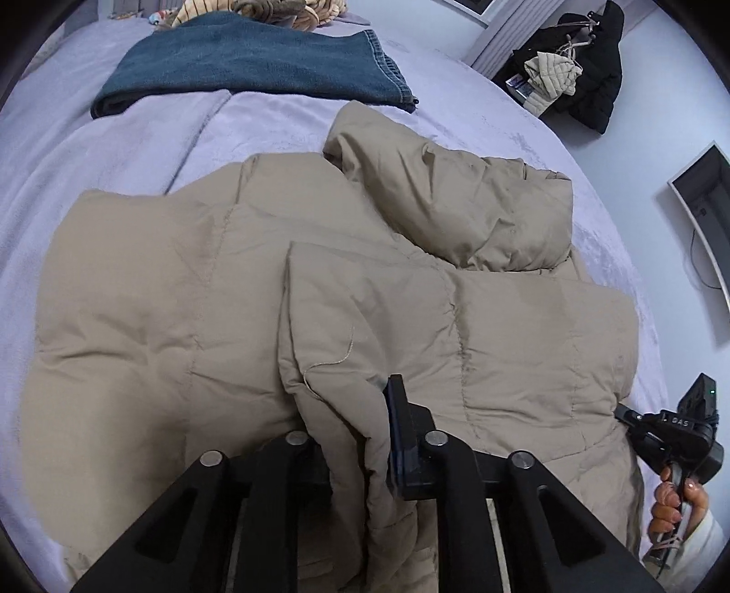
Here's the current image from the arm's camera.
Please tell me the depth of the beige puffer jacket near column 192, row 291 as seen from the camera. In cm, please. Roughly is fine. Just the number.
10

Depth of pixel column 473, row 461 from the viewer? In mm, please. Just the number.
67

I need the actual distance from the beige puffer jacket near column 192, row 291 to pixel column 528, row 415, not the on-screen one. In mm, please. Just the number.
182

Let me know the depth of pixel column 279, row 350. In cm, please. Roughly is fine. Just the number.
10

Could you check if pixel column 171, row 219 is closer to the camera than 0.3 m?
Yes

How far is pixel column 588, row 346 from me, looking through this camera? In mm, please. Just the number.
173

